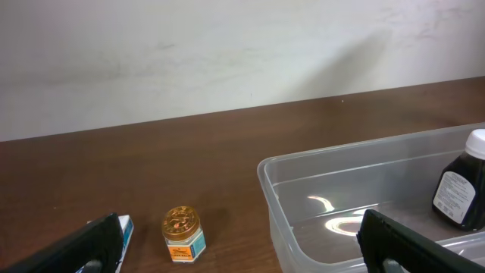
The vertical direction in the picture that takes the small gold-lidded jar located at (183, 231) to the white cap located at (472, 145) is up.
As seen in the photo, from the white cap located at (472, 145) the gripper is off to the left.
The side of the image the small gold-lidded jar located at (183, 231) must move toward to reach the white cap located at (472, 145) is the right.
